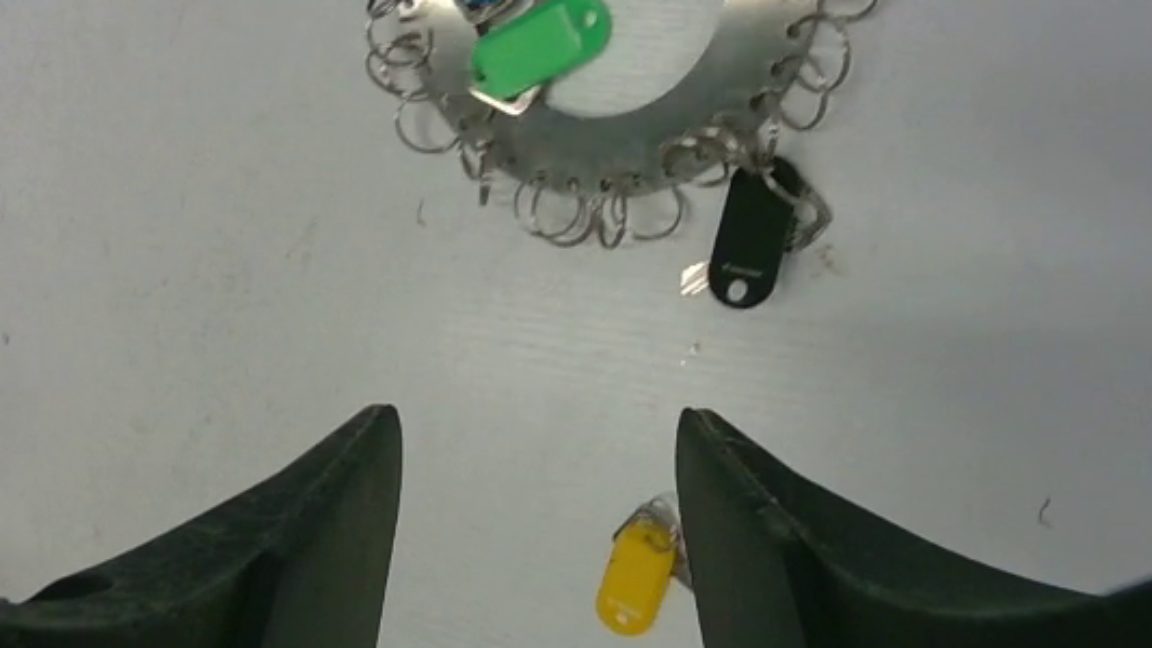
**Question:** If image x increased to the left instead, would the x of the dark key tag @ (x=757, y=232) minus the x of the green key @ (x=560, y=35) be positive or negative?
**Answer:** Negative

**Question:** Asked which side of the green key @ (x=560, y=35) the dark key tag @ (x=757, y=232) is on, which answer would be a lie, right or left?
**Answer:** Left

